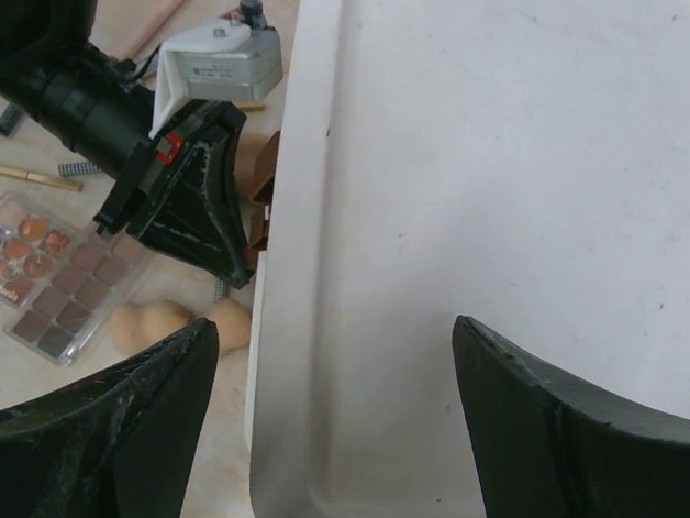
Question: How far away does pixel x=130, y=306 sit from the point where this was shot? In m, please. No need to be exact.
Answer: 0.35 meters

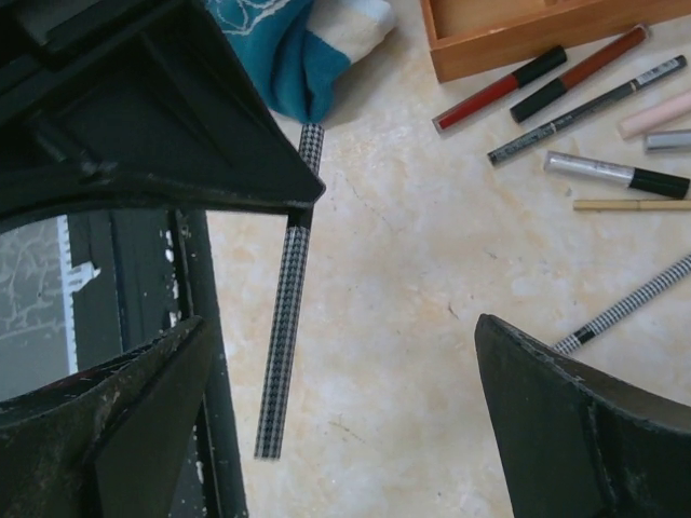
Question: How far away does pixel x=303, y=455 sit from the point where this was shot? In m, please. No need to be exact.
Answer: 0.37 meters

